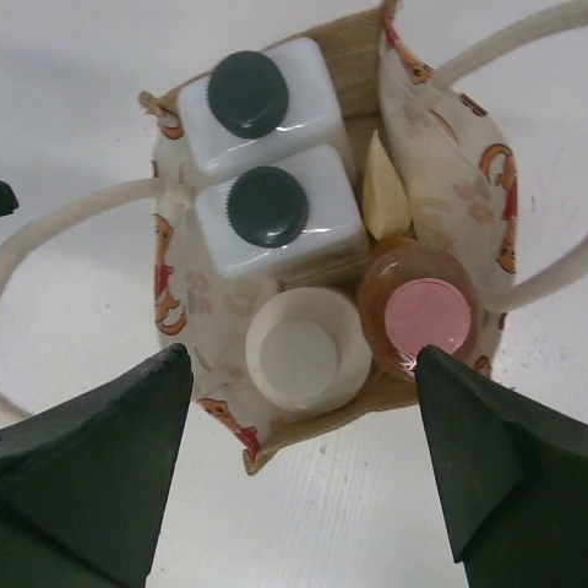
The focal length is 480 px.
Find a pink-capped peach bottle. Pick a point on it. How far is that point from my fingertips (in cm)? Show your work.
Where the fingertips would meet: pixel (303, 354), depth ≈ 14.9 cm
Pink-capped peach bottle: pixel (417, 293), depth ≈ 17.4 cm
Ahead = object depth - fingertip depth = 17.4 - 14.9 = 2.5 cm
Right of the fingertips ≈ 4.1 cm
Down from the fingertips ≈ -1.9 cm
Total distance = √(ahead² + right² + down²) = √(2.5² + 4.1² + (-1.9)²) = 5.2 cm
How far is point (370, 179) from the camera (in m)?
0.243
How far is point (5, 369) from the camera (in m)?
0.431
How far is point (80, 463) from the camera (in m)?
0.077
